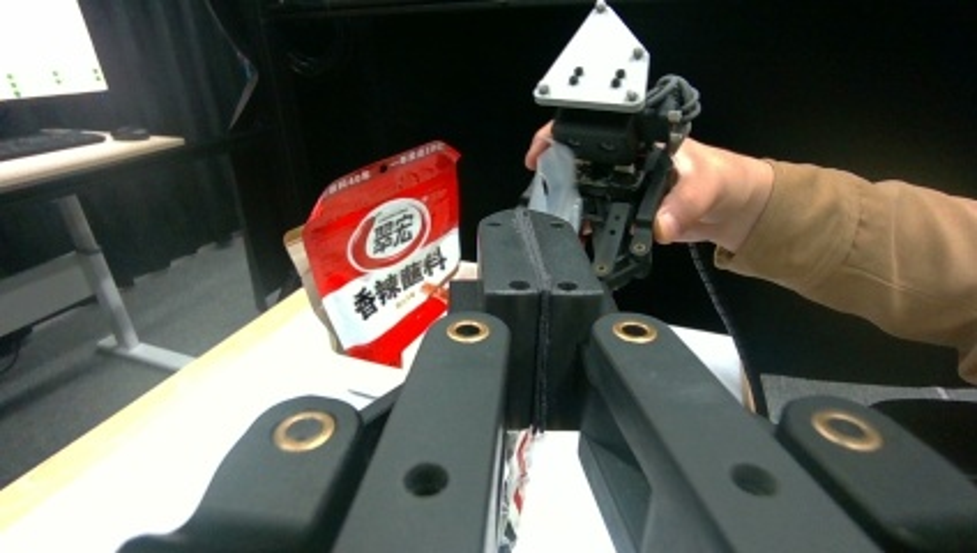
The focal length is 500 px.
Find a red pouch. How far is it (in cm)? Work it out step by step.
Position in the image: (381, 224)
Edge pixels: (379, 161), (384, 361)
Size in pixels = √((384 − 379)² + (361 − 161)²) = 200 px
True size ≈ 18.2 cm
Depth = focal length × true size / size in pixels = 500 × 18.2 / 200 = 45.5 cm
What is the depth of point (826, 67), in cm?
70.2
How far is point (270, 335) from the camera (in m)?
0.593
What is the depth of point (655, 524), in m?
0.060
